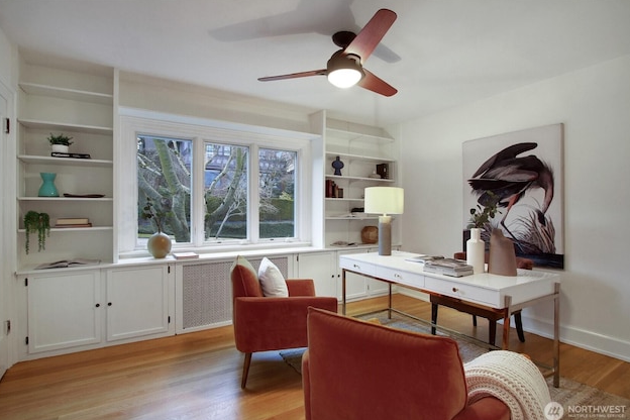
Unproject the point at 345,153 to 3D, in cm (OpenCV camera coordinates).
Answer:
(44, -80, 458)

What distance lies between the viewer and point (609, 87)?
279 centimetres

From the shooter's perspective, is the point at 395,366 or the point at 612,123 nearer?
the point at 395,366

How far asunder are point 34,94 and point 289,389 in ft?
11.0

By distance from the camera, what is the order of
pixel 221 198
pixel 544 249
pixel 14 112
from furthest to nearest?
pixel 221 198 > pixel 544 249 > pixel 14 112

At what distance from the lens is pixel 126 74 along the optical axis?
9.96ft

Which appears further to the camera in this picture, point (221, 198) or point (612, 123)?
point (221, 198)

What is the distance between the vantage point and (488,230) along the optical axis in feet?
11.8

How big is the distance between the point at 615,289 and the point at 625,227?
537 millimetres

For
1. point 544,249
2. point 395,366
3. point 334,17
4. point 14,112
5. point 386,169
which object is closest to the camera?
point 395,366

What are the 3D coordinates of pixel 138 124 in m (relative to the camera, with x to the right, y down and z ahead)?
(-1.89, -0.92, 3.43)

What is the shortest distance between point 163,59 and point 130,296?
216 centimetres

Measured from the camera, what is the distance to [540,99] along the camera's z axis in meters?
3.23

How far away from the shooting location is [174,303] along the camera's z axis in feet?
10.4

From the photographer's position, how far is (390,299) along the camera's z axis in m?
3.73

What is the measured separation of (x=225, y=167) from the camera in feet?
13.1

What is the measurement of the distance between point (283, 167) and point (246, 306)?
252 cm

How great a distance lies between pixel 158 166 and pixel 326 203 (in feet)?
7.26

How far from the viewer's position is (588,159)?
2.91m

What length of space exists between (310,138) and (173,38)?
227 centimetres

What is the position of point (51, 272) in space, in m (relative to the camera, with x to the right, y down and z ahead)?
(-2.21, 0.52, 2.68)

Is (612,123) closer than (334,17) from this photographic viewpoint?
No

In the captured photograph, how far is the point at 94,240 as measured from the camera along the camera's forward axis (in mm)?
3125
